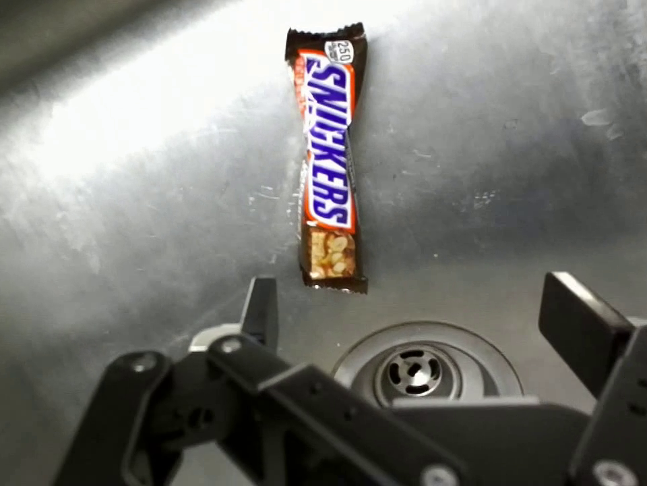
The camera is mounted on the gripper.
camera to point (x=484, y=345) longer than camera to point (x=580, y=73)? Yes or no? yes
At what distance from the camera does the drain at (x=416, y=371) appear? Maybe 302 millimeters.
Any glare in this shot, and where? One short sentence Yes, there's a bright washed-out glare on the metal surface toward the upper left.
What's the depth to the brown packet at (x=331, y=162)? Approximately 225 millimeters.
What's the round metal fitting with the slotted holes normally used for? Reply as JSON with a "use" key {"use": "letting water drain out of the sink"}
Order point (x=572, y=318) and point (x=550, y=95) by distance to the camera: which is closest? That's point (x=572, y=318).
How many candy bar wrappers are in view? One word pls One
